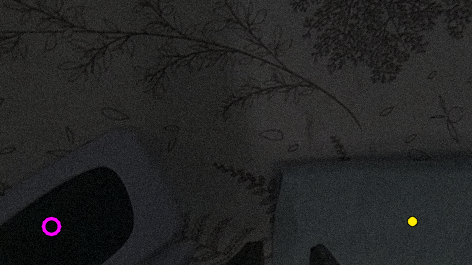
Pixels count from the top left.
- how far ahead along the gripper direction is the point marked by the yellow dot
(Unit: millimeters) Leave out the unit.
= 29
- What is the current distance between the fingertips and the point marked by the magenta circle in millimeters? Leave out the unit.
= 73
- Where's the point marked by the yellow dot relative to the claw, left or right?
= right
